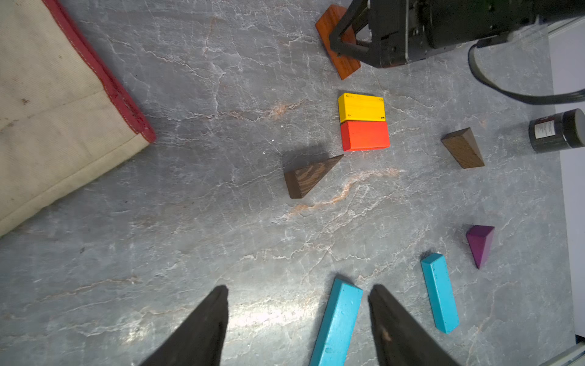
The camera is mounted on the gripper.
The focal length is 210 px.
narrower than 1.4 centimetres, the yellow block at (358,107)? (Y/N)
N
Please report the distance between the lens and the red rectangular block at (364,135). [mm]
Depth: 240 millimetres.
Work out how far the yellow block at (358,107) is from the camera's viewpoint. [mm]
The yellow block at (358,107) sits about 240 millimetres away.
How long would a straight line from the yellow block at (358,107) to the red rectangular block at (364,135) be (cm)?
Estimated: 3.1 centimetres.
